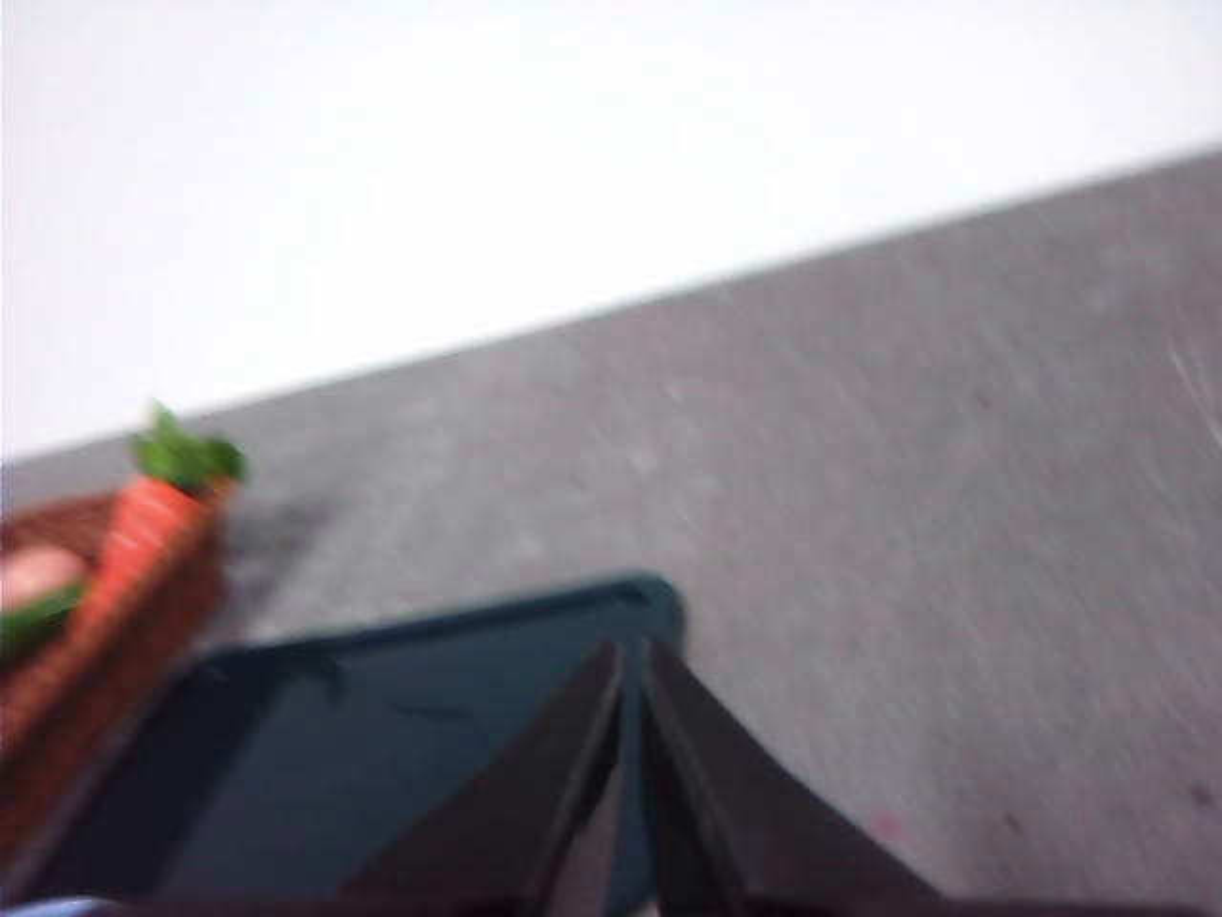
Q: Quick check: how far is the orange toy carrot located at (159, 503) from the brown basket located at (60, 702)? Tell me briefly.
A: Around 122 millimeters.
